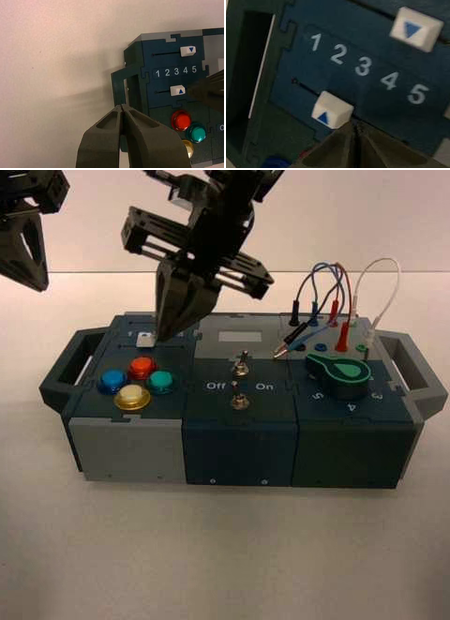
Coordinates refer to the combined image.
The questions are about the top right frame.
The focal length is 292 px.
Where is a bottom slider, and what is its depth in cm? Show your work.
Location: (331, 109)
Opposite edges: (324, 125), (339, 98)
Size in the image = sqrt((339 - 324)^2 + (125 - 98)^2) = 31 px
Actual size: about 1.6 cm
Depth = focal length * actual size / size in the image = 292 * 1.6 / 31 = 15.1 cm
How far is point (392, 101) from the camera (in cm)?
14.5
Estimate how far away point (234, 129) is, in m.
0.217
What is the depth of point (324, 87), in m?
0.161
